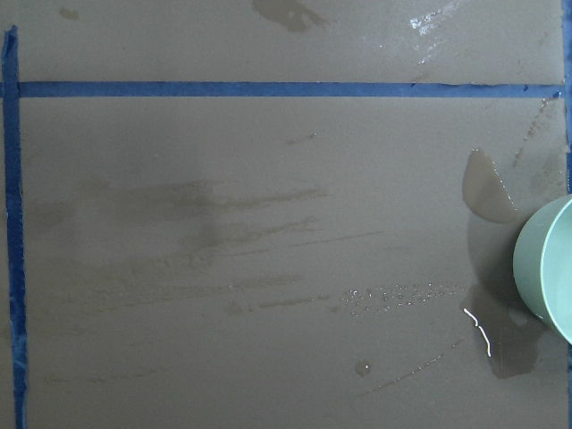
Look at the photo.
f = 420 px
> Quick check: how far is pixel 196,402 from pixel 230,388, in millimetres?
I get 24mm.
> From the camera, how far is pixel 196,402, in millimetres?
I'd say 281mm.
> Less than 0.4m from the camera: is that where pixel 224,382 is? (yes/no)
Yes.
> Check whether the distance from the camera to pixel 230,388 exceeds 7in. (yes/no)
Yes.
